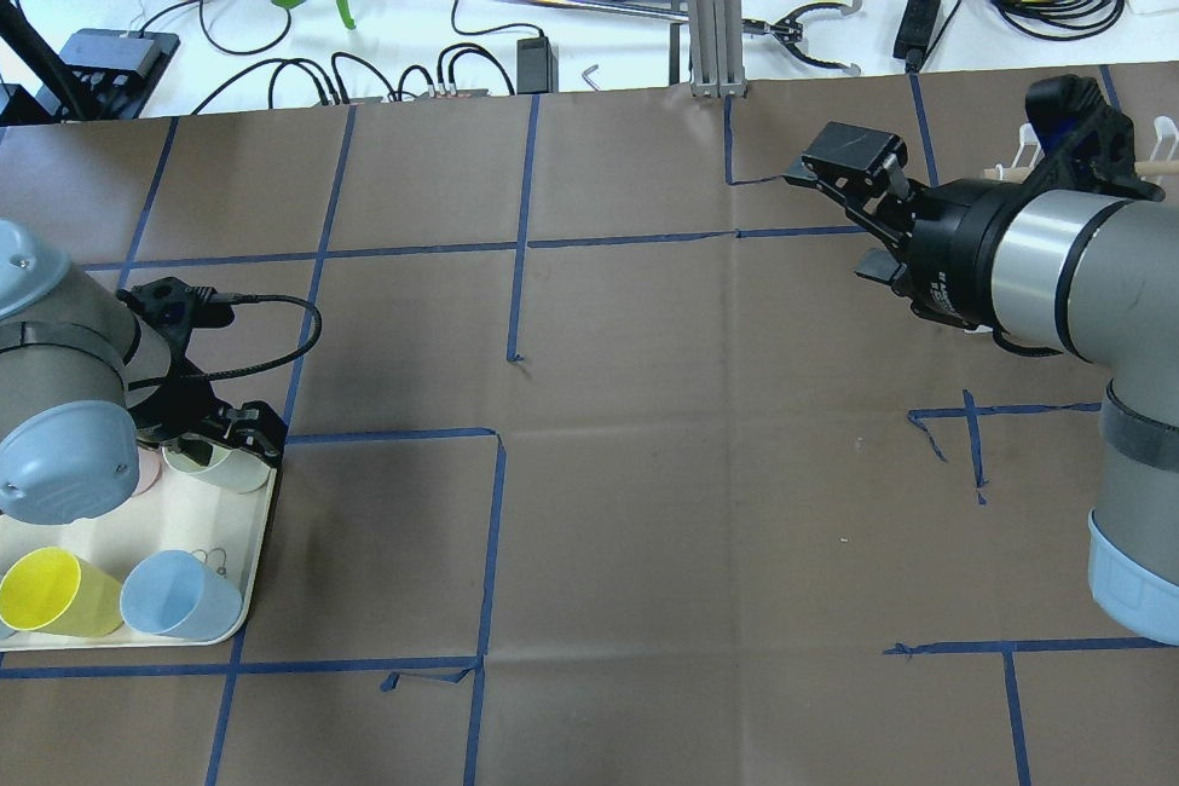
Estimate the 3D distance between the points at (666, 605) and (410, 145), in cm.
68.7
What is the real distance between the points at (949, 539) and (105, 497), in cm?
68.2
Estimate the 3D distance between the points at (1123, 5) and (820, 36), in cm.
43.8
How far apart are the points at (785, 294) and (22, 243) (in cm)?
66.4
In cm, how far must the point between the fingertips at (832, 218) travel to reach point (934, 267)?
14.3
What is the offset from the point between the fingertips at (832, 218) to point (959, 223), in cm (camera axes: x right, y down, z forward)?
4.5, 3.8, -13.8
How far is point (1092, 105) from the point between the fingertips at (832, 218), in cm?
18.1
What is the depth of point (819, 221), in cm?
98.8
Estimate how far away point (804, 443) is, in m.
0.87
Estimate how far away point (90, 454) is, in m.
0.51
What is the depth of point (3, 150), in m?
1.11
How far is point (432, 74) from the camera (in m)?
1.19
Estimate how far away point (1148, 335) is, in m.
0.35
